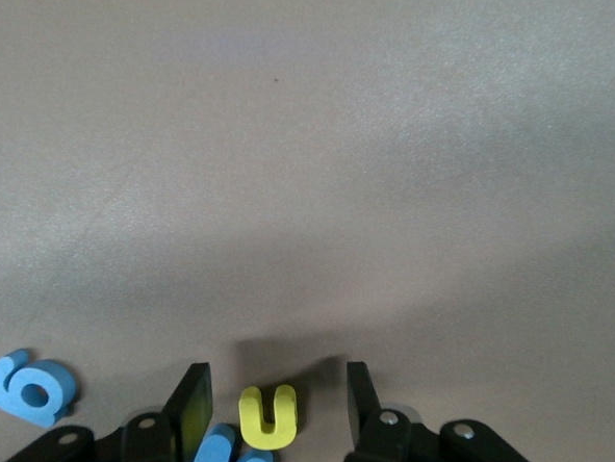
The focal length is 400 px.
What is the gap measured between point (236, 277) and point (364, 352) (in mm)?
62

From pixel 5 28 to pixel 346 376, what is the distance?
0.20 m

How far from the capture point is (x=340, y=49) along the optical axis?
15.5 centimetres

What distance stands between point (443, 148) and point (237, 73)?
0.282 ft

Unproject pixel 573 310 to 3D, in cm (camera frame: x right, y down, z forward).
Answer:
(10.9, 3.3, 16.3)

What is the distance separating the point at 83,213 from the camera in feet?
0.54

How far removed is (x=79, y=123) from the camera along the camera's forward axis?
16.1 cm

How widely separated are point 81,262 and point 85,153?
0.04m

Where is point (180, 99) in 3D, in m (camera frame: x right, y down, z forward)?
(-0.050, -0.052, 0.159)

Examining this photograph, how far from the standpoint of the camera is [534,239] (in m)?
0.16

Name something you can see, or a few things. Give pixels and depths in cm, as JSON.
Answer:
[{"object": "blue letter", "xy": [224, 459], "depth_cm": 16.6}]

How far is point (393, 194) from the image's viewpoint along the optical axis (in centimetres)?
16.1

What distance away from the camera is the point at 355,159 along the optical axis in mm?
160

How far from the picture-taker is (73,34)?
15.8cm

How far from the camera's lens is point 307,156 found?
160mm
